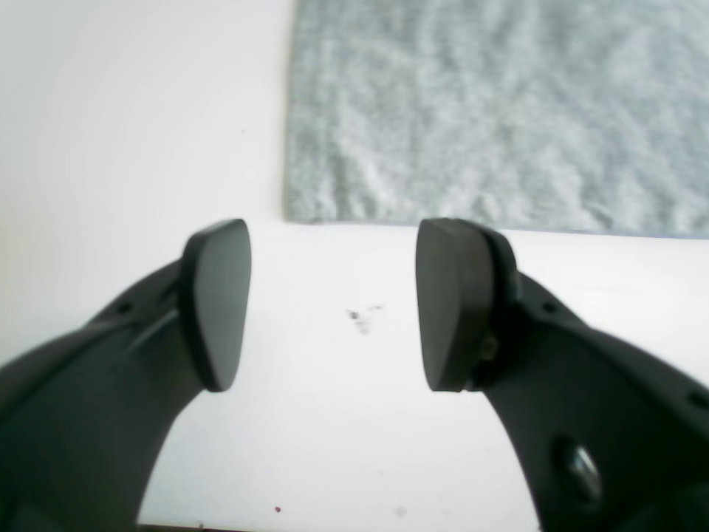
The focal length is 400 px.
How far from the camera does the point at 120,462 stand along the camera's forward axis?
69 millimetres

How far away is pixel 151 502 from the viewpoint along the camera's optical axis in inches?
7.16

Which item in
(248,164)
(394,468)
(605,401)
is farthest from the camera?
(248,164)

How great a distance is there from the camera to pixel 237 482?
18.1 centimetres

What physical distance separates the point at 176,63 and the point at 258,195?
0.332 ft

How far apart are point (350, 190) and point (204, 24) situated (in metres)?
0.14

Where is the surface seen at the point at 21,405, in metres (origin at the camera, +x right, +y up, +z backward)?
(-0.044, -0.019, -0.051)

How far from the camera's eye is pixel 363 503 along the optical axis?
175 mm

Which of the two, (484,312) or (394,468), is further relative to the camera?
(394,468)

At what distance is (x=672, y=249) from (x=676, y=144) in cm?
5.6

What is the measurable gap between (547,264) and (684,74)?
13.1cm

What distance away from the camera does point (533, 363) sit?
7.7 centimetres

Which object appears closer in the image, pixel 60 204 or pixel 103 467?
pixel 103 467

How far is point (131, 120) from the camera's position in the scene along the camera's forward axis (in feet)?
0.75

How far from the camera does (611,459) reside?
6.2cm

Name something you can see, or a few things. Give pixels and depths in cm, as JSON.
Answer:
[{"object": "T-shirt", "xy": [529, 110], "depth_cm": 21.5}]

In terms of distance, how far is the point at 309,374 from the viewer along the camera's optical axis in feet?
0.62

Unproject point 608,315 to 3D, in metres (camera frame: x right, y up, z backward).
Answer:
(0.116, -0.023, -0.186)
